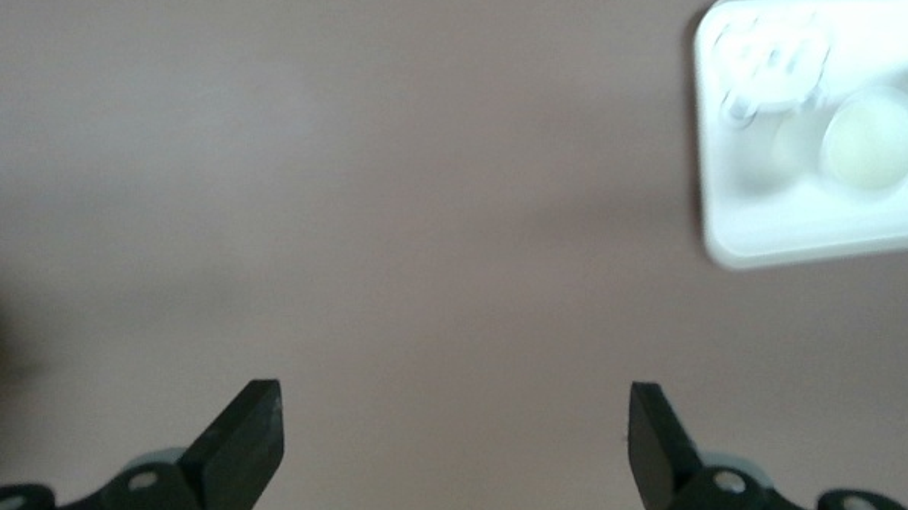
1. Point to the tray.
(732,230)
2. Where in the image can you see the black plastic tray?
This photo doesn't show any black plastic tray.
